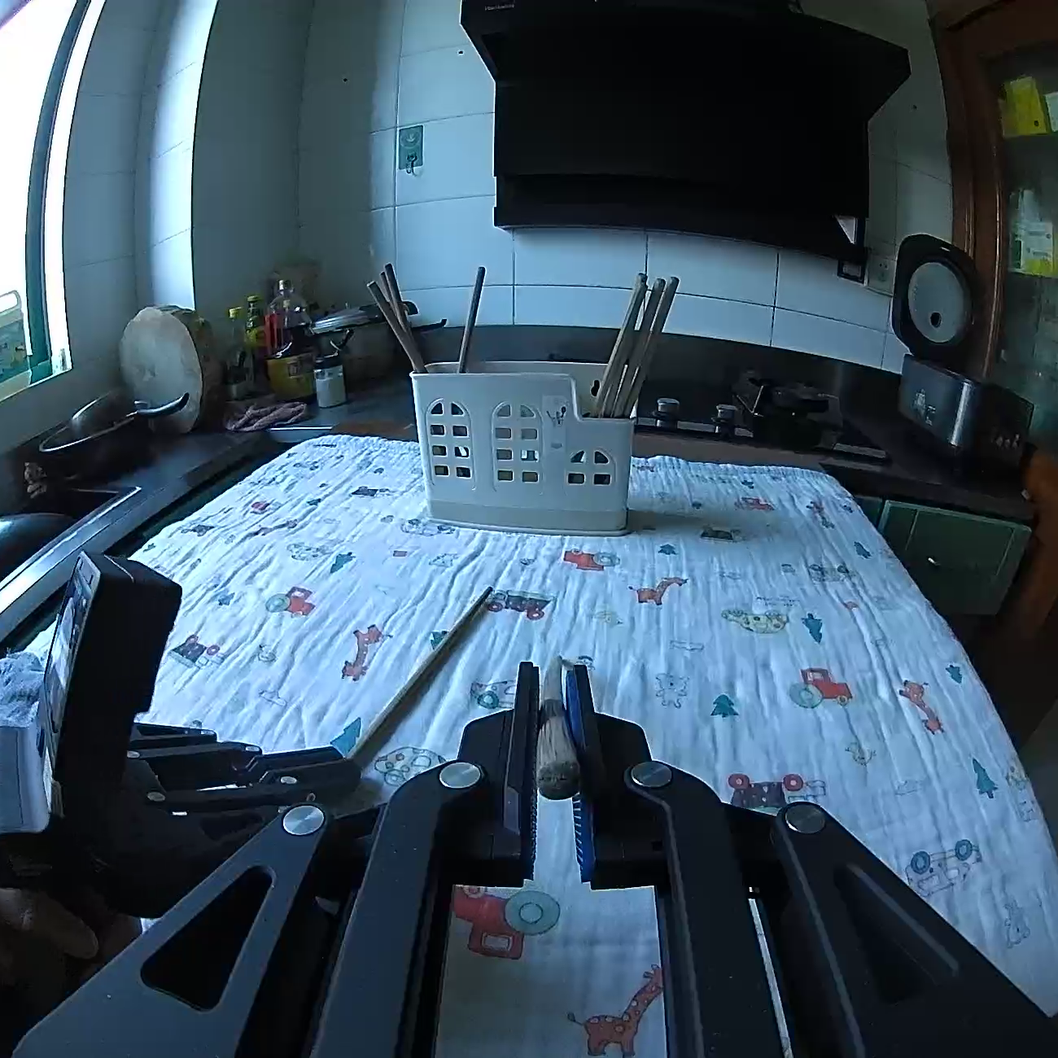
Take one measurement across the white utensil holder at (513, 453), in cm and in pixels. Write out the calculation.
Real size: about 18.7 cm
Edges: (420, 443), (632, 449)
Size in the image = sqrt((632 - 420)^2 + (449 - 443)^2) = 212 px
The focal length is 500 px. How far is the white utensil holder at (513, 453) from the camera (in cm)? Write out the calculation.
Distance = focal length * real size / size in the image = 500 * 18.7 / 212 = 44.1 cm
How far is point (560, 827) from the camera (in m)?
0.206
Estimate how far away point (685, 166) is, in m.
0.836
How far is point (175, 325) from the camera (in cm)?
71.2
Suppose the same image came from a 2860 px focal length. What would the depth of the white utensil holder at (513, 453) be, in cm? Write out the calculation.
Distance = focal length * real size / size in the image = 2860 * 18.7 / 212 = 252.3 cm
